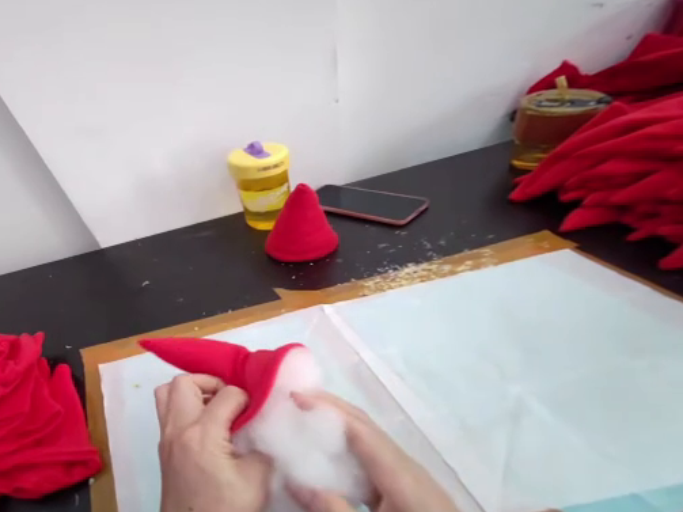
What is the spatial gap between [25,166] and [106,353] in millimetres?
356

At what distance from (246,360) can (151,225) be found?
44.0 centimetres

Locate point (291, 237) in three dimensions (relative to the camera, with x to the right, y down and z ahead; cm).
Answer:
(-5.9, -3.0, 54.0)

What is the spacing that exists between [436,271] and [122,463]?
42.5 cm

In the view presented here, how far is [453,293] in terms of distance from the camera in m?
0.527

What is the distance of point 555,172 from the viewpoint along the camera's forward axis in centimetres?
65.2

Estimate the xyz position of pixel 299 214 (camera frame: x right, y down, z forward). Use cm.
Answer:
(-4.8, -6.4, 51.9)

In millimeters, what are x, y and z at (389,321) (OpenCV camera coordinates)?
(44, 89, 486)

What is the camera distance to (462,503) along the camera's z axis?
33.8 centimetres

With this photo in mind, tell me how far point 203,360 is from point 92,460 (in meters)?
0.172

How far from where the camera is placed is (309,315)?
19.35 inches

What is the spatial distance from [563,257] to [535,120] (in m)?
0.258

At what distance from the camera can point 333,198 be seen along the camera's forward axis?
789 mm

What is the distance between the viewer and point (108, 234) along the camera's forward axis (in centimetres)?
61.6

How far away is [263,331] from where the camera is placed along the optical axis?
0.466m

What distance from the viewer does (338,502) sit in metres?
0.242

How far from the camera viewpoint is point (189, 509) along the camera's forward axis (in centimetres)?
21.9
